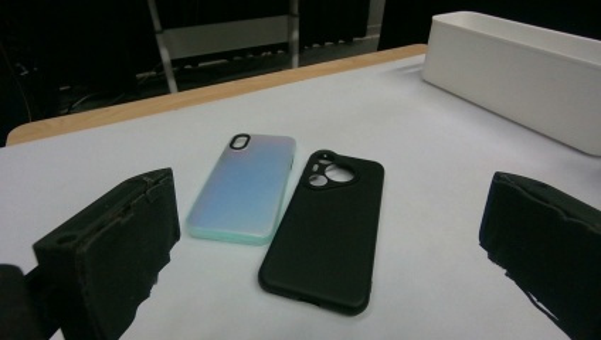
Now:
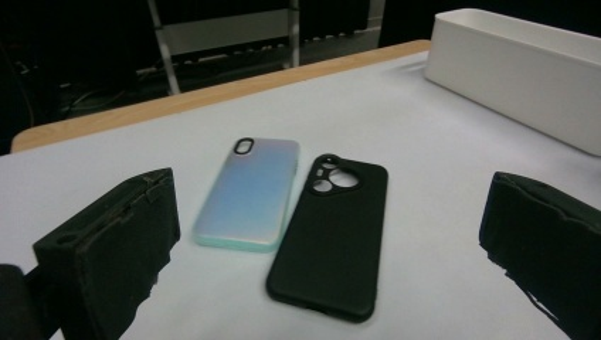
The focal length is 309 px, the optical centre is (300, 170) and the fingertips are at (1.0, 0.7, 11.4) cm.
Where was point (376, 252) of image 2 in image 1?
[371, 246]
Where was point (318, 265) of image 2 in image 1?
[311, 257]
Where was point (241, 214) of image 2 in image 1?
[235, 207]
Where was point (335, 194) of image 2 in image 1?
[330, 189]
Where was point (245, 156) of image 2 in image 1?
[241, 151]
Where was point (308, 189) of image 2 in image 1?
[303, 183]
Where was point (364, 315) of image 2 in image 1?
[359, 307]
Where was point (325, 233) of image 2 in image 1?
[319, 226]
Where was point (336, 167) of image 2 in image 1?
[332, 163]
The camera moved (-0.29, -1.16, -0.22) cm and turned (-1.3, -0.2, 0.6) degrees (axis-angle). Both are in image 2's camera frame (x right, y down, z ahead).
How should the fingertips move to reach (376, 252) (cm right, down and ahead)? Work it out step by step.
In image 1: (371, 246)
Lens distortion: small
With the camera's turn undone = (371, 246) rotated by (1.3, 0.2, -0.6) degrees = (373, 238)
Disparity in y = 238 - 252 = -14 px
Pixels from centre = 238 - 170 = 68 px
Depth = (focal length · move down - pixels from centre · move ahead) / disparity = (309 · (-1.16) - 68 · (-0.22)) / (-14) = (-358.44 - (-14.96)) / (-14) = -343.48 / (-14) = 24.5 cm
Right of the camera = (x - centre x) · depth / focal length = (376 - 300) · 24.5 / 309 = 6.0 cm
Down from the camera = (y - centre y) · depth / focal length = (252 - 170) · 24.5 / 309 = 6.5 cm
From the fingertips = (right, down, depth) - fingertips = (6.0, 6.5, 24.5) - (1.0, 0.7, 11.4) = (5.0, 5.8, 13.1) cm
If I closed now, would that point be between the fingertips? no
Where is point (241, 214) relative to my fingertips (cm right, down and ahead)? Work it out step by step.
In image 1: (235, 207)
Lens distortion: small
With the camera's turn undone = (235, 207) rotated by (1.3, 0.2, -0.6) degrees = (237, 201)
Disparity in y = 201 - 214 = -13 px
Pixels from centre = 201 - 170 = 31 px
Depth = (focal length · move down - pixels from centre · move ahead) / disparity = (309 · (-1.16) - 31 · (-0.22)) / (-13) = (-358.44 - (-6.82)) / (-13) = -351.62 / (-13) = 27.0 cm
Right of the camera = (x - centre x) · depth / focal length = (241 - 300) · 27.0 / 309 = -5.2 cm
Down from the camera = (y - centre y) · depth / focal length = (214 - 170) · 27.0 / 309 = 3.8 cm
From the fingertips = (right, down, depth) - fingertips = (-5.2, 3.8, 27.0) - (1.0, 0.7, 11.4) = (-6.2, 3.1, 15.6) cm
If I closed now, would that point be between the fingertips? no
